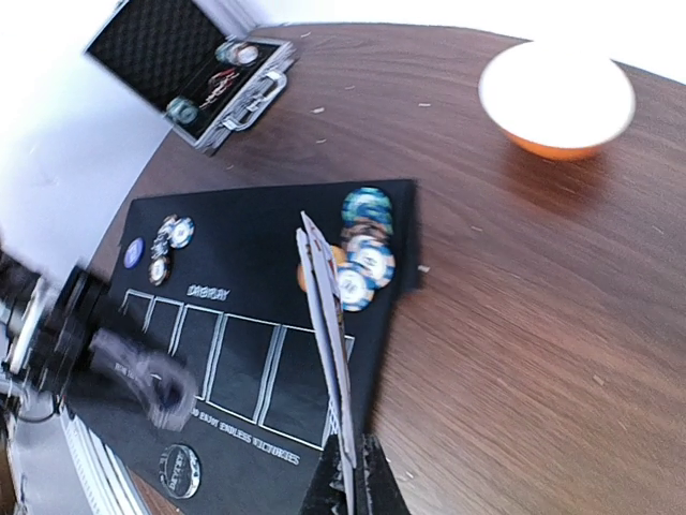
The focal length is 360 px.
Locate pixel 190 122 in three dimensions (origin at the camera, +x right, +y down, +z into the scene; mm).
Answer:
(-269, -224, 553)

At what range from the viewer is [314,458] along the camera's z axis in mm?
256

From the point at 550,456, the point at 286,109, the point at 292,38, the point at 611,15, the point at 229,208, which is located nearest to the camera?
the point at 550,456

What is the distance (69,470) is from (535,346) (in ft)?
2.324

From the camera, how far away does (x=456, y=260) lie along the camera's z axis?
0.277 m

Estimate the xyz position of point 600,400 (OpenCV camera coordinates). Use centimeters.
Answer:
(16.9, 9.8, 18.9)

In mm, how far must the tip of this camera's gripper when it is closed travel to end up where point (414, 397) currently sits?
174

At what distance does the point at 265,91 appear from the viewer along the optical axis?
1.625 ft

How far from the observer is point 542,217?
0.255 meters

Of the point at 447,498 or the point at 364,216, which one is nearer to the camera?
the point at 447,498

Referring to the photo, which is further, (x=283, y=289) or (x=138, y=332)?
(x=283, y=289)

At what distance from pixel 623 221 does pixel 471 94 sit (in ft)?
0.632

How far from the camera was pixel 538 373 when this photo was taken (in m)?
0.217

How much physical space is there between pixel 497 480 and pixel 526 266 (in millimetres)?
155

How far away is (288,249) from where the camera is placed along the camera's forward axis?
0.353 meters

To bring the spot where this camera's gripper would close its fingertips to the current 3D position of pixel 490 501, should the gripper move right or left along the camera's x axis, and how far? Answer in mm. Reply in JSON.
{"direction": "right", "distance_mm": 96}

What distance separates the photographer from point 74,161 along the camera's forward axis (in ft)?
1.823

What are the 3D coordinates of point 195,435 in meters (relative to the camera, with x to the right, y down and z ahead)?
(-0.158, 0.187, 0.323)

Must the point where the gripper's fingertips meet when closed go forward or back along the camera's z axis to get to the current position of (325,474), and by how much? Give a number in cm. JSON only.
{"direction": "back", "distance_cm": 2.2}

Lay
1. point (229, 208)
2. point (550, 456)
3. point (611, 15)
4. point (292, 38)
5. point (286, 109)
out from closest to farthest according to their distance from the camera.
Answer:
point (550, 456)
point (611, 15)
point (229, 208)
point (286, 109)
point (292, 38)

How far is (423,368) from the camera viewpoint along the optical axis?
0.257 metres

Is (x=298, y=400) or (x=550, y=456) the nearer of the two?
(x=550, y=456)

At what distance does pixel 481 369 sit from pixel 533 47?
0.266 meters

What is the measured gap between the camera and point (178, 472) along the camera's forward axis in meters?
0.309

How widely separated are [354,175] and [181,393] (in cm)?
25.2

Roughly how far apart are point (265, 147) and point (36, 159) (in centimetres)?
49.0

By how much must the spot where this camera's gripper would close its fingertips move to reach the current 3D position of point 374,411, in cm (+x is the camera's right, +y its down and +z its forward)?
(1.8, 6.5, 16.8)
